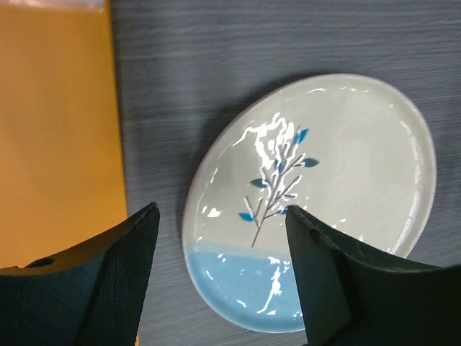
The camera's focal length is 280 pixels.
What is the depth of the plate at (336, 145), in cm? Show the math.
Physical size ≈ 20.3 cm
Edge pixels: (192, 278), (421, 115)
Apparent size = sqrt((421 - 192)^2 + (278 - 115)^2) = 281 px
Depth = focal length * physical size / apparent size = 280 * 20.3 / 281 = 20.2 cm
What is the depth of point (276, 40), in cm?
17.1
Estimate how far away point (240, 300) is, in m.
0.22
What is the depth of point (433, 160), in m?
0.23
